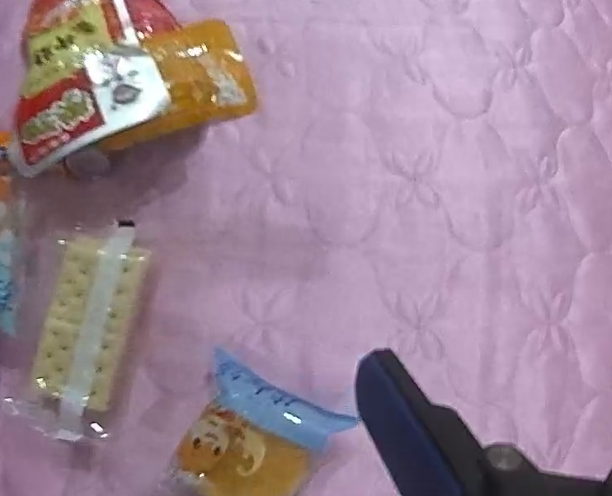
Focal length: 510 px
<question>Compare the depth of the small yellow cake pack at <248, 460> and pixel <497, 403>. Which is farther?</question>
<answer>I think pixel <497, 403>.</answer>
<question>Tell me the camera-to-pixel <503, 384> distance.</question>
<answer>That's 22.3 cm.</answer>
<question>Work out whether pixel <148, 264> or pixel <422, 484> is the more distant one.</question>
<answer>Farther: pixel <148, 264></answer>
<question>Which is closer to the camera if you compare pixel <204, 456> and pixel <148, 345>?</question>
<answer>Pixel <204, 456> is in front.</answer>
